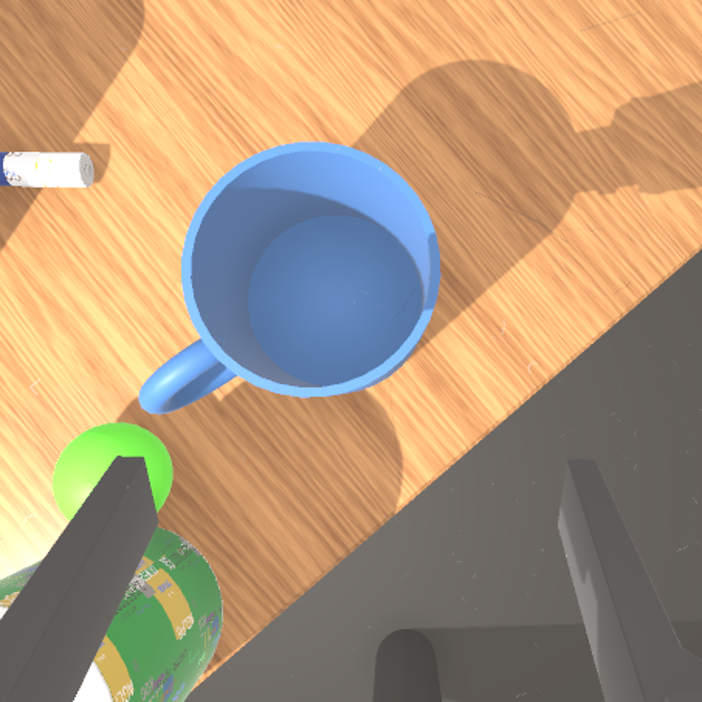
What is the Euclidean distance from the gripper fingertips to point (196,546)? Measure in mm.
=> 180 mm
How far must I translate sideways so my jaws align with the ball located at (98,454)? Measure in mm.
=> left by 104 mm
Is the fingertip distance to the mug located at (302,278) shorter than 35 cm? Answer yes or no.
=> yes
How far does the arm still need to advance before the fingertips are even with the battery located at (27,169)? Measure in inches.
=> 6.9 in
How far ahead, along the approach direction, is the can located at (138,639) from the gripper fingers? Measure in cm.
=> 3.2 cm
